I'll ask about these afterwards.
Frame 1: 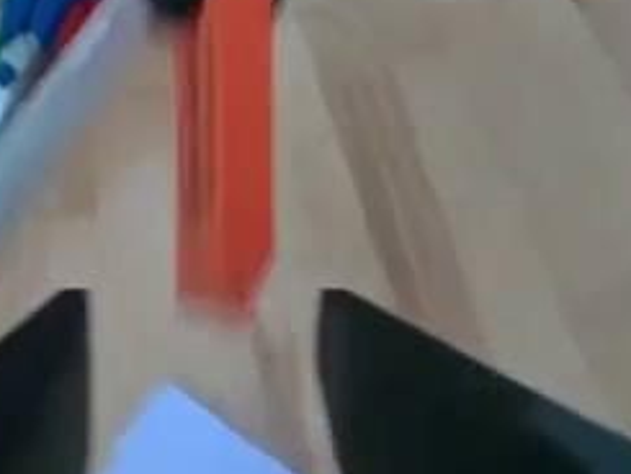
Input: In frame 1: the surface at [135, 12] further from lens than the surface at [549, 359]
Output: yes
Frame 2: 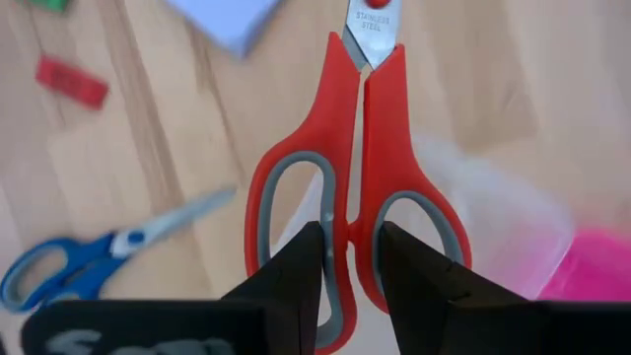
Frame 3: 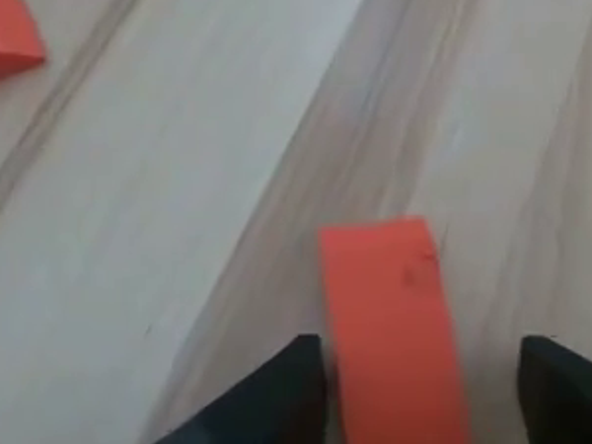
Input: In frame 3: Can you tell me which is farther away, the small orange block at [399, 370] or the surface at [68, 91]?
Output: The surface at [68, 91] is deeper.
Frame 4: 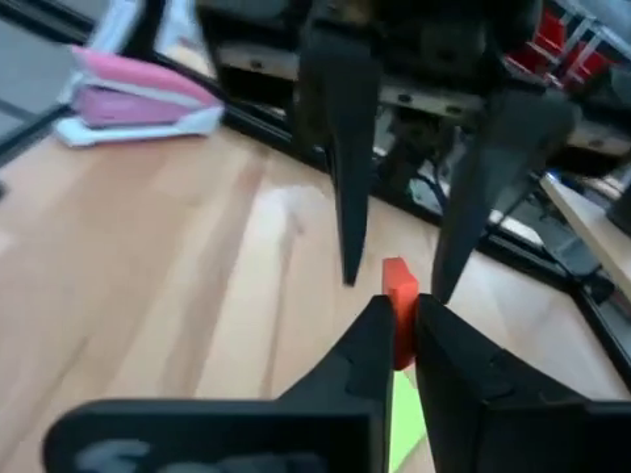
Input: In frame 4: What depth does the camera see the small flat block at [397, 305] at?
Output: It's about 99 millimetres away.
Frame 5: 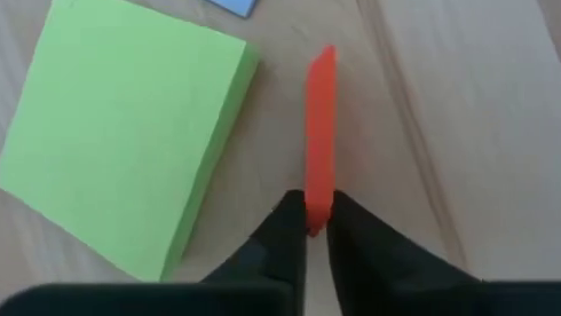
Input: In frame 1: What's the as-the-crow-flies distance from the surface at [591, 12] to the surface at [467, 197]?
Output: Around 85 millimetres.
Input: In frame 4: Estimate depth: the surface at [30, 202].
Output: Its depth is about 322 millimetres.
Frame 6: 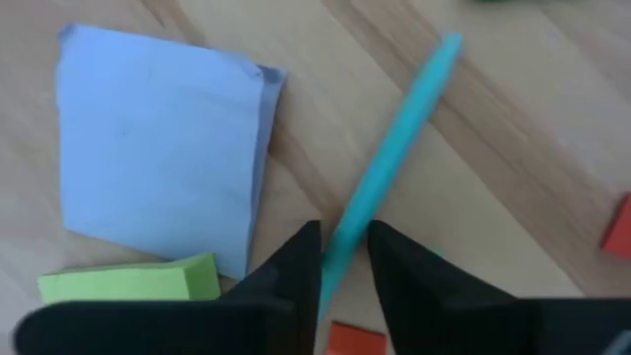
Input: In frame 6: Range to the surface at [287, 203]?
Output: I'd estimate 104 millimetres.
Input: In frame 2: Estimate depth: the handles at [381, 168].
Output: That's 95 millimetres.
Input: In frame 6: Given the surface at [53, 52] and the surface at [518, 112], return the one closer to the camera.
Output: The surface at [518, 112] is nearer the lens.
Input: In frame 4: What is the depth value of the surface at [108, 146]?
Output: Estimated at 407 millimetres.
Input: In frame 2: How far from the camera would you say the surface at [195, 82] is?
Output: Depth: 216 millimetres.
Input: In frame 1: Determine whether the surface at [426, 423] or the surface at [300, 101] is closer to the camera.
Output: The surface at [426, 423] is nearer the lens.
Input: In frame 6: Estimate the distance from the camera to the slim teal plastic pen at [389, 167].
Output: Somewhere near 95 millimetres.
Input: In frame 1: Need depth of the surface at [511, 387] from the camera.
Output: 82 millimetres, roughly.
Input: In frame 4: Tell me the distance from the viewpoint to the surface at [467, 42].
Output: Roughly 151 millimetres from the viewpoint.
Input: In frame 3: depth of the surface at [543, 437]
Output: It's roughly 90 millimetres from the lens.
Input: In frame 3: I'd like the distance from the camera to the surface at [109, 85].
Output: It's 120 millimetres away.
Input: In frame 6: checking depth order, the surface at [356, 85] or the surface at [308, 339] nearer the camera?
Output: The closer one is the surface at [308, 339].
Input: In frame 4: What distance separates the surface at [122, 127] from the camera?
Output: Approximately 411 millimetres.
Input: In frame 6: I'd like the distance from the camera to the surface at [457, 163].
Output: Roughly 95 millimetres from the viewpoint.
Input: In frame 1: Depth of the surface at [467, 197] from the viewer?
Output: Its depth is about 293 millimetres.
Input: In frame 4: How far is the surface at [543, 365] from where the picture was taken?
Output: Somewhere near 467 millimetres.
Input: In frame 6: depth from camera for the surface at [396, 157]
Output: The depth is 95 millimetres.
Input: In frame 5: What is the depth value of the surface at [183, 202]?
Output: Roughly 106 millimetres from the viewpoint.
